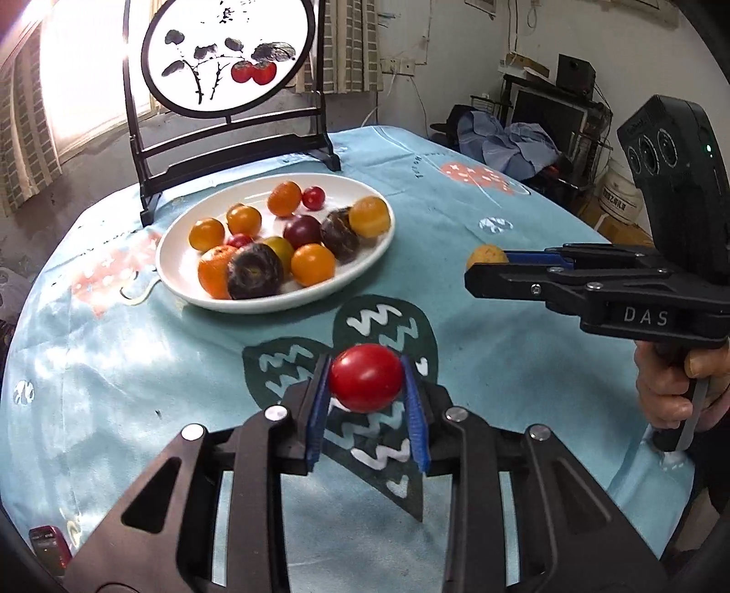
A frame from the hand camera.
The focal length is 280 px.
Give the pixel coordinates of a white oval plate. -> column 183, row 256
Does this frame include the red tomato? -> Yes.
